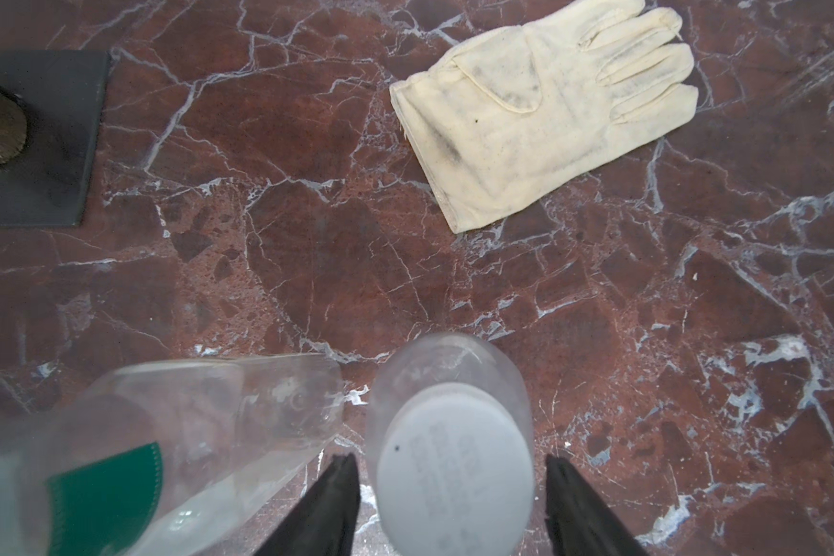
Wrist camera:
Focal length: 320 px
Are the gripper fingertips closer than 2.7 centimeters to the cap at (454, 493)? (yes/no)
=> Yes
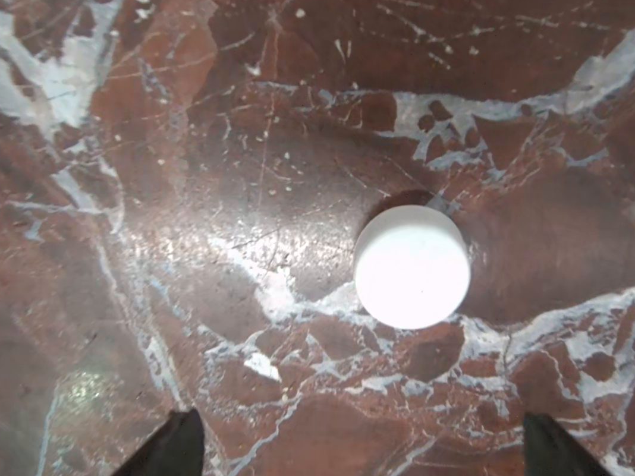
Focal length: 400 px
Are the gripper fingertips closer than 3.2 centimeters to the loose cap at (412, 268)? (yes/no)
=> No
